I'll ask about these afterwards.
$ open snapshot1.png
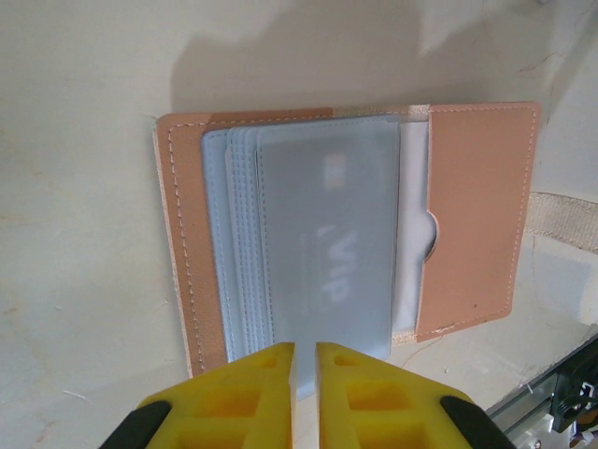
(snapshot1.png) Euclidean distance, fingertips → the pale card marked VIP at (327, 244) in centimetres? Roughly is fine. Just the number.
4
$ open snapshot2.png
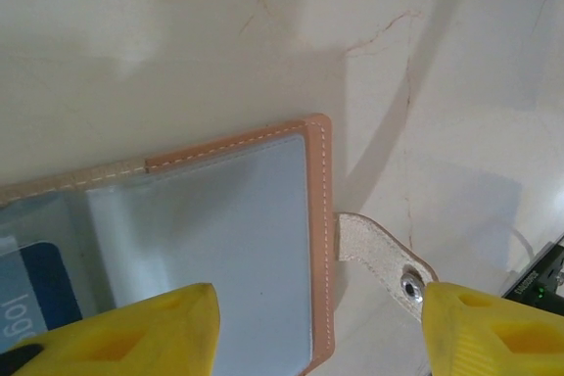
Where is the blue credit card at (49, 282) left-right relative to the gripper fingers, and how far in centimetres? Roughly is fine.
6 left
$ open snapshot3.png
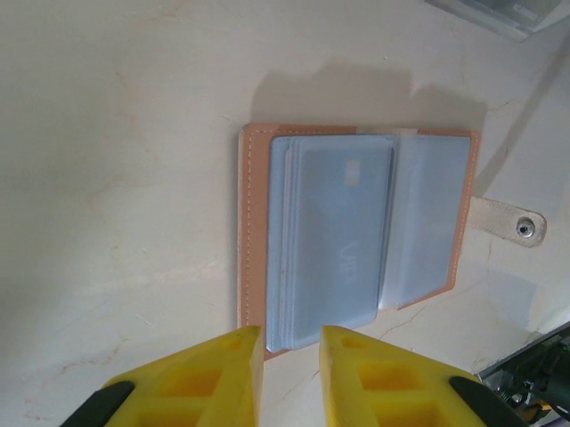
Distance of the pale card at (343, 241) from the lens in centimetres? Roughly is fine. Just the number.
16
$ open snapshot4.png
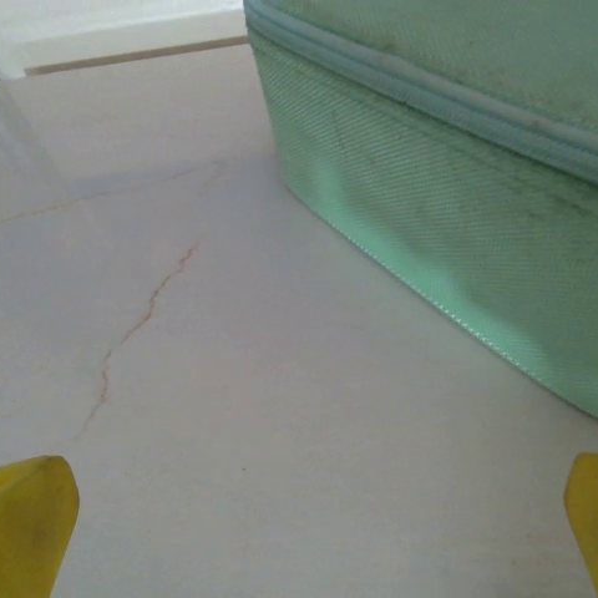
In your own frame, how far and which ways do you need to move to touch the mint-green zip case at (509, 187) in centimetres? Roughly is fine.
5 right, 4 up and 6 forward
